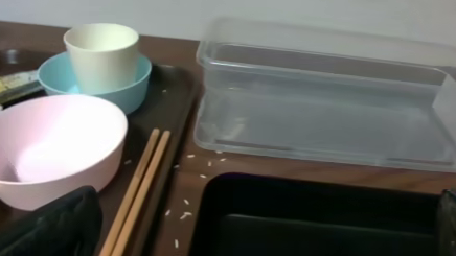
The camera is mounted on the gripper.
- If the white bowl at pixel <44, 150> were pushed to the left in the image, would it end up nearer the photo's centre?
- No.
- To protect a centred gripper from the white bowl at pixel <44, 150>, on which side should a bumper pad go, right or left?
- Left.
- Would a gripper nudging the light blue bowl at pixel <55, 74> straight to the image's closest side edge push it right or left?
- Left.
